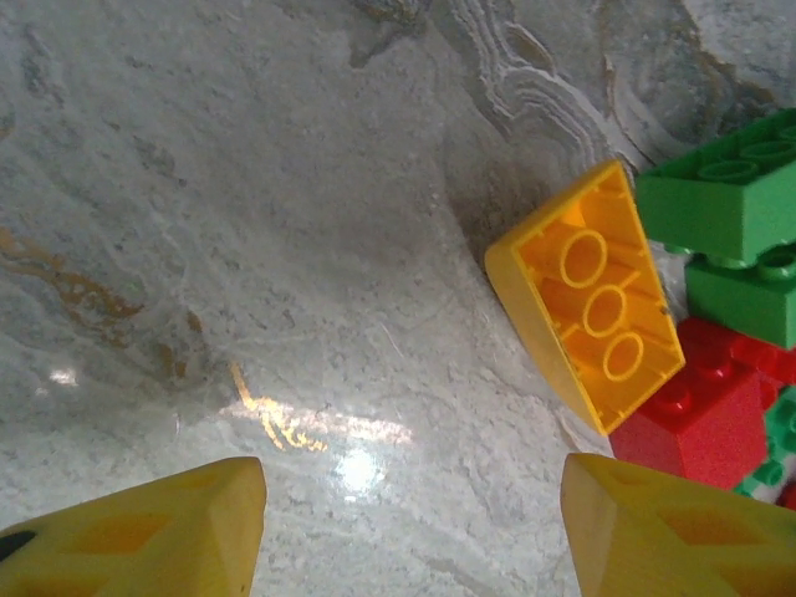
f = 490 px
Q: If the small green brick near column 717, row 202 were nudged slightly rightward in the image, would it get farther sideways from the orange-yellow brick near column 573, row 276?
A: yes
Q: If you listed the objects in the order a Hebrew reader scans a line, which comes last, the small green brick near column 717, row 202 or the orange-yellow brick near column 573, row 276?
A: the orange-yellow brick
